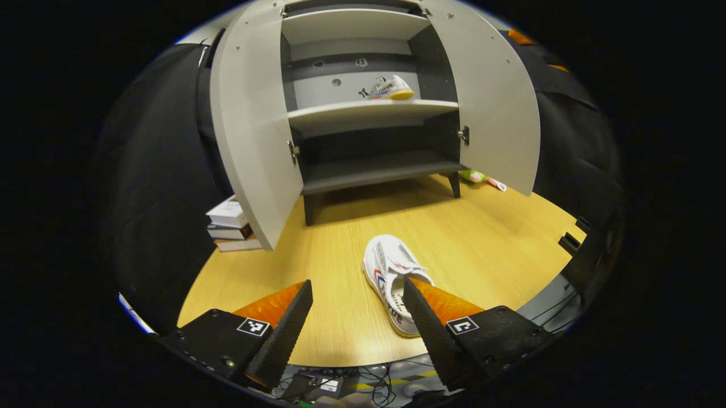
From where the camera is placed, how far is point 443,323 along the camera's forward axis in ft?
0.251

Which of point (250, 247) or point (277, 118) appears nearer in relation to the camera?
point (277, 118)

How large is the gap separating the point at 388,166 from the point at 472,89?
0.341 metres

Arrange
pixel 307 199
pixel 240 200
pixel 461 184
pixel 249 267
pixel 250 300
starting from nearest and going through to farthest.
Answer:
pixel 240 200, pixel 250 300, pixel 249 267, pixel 307 199, pixel 461 184

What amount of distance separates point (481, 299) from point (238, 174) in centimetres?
40.3

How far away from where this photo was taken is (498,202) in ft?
1.516

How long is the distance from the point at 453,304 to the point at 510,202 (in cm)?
56.4

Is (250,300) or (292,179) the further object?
(292,179)

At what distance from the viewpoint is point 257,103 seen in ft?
0.650

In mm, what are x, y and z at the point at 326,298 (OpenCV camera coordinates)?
(-63, 182, 277)

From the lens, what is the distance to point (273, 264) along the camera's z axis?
36.5 centimetres

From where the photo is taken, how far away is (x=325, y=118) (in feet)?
1.399

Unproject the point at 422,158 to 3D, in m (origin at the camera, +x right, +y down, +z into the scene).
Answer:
(0.190, -0.174, 0.539)

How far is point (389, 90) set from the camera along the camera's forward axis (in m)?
0.348

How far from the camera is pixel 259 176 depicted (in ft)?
0.712

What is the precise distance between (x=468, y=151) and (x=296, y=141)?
49.9 centimetres

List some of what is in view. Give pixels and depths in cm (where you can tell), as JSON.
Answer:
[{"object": "shoe cabinet", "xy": [369, 122]}, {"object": "wooden worktop", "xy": [493, 238], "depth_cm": 33.7}]

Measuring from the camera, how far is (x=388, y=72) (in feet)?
1.574
